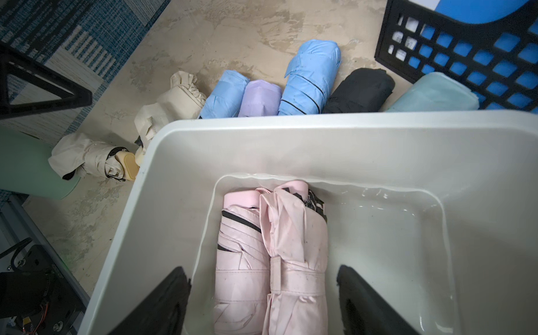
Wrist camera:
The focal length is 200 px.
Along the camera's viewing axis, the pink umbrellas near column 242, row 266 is 8.8 inches out.
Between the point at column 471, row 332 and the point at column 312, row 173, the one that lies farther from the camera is the point at column 312, row 173.
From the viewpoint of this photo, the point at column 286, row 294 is 7.4 inches away.
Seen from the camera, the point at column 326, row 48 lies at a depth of 12.3 inches.
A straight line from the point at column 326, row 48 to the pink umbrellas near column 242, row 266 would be 12.6 inches long.
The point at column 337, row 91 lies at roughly 11.5 inches from the camera.
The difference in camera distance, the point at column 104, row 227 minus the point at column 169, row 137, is 6.6 inches.
